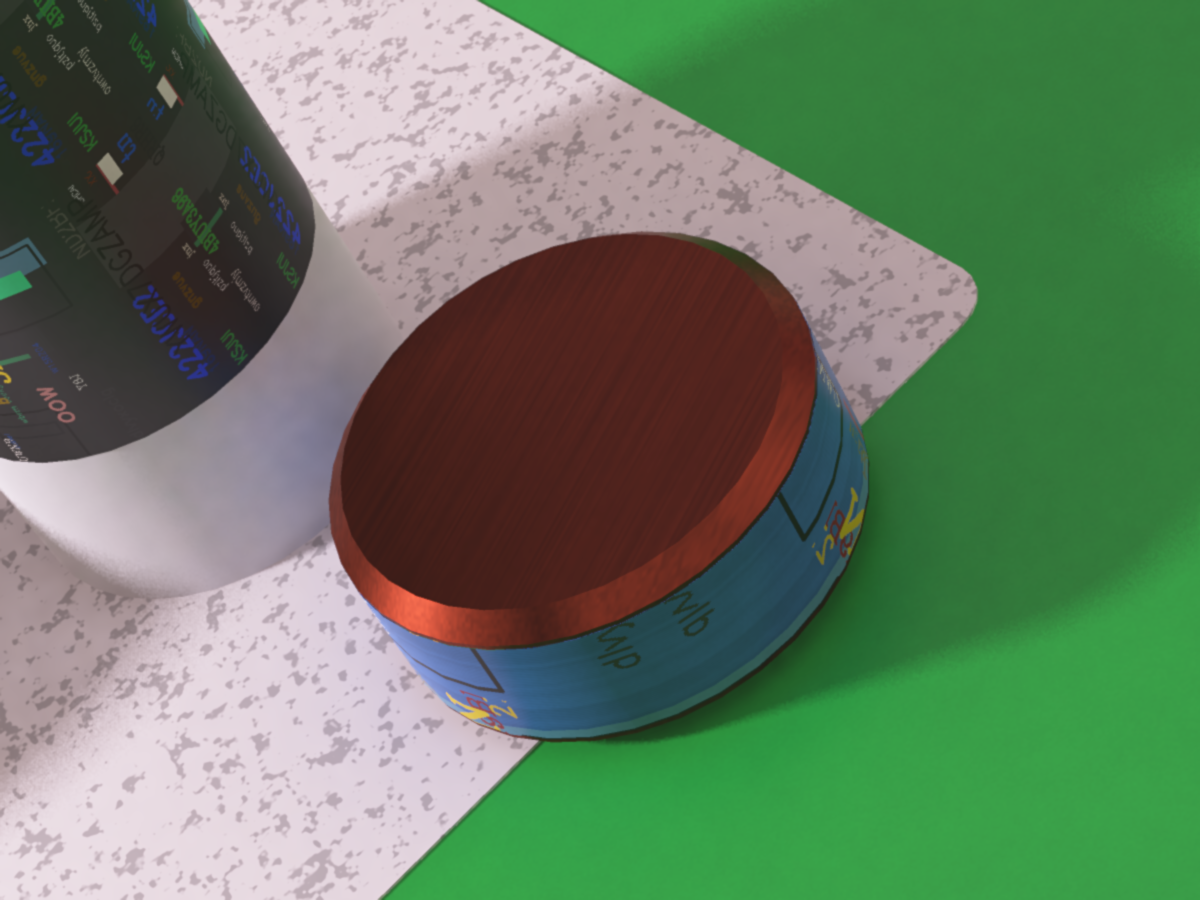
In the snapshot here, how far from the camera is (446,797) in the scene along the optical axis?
56.4 centimetres

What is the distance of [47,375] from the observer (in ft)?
1.880

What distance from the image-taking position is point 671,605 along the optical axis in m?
0.533

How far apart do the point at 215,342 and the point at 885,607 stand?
4.76 inches

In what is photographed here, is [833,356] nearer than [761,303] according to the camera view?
No

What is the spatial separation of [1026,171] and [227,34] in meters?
0.192

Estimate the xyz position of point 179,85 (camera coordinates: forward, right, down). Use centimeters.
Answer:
(56.3, -6.8, -5.9)

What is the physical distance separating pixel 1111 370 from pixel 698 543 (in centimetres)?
8.2

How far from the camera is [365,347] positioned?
0.614 m

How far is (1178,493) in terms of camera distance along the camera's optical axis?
547mm

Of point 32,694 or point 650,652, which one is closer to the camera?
point 650,652

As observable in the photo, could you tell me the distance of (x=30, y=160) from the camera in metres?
0.544

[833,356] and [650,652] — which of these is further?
[833,356]

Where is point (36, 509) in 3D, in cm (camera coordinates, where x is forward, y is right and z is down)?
(60.9, -9.9, 1.0)

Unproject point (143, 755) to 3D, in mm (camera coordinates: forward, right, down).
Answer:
(596, -78, 52)

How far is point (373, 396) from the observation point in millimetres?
578

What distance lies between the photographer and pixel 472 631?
0.540 meters

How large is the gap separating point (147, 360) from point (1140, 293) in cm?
16.5

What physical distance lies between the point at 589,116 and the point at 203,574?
118 millimetres

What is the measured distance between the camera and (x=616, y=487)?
0.544 m

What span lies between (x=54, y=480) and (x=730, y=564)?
0.425ft
